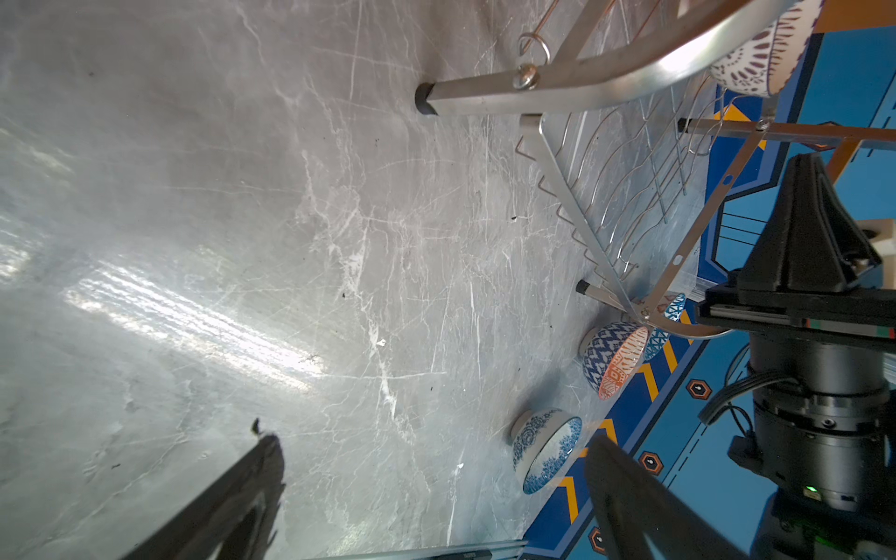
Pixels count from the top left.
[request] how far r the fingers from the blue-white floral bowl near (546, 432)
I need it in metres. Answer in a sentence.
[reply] The separation between the fingertips and the blue-white floral bowl near (546, 432) measures 0.36 m.
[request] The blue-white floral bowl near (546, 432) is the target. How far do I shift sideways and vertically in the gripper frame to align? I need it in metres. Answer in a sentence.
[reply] In the gripper frame, pointing the fingers straight at the blue-white floral bowl near (546, 432) calls for a shift of 0.14 m right and 0.26 m down.
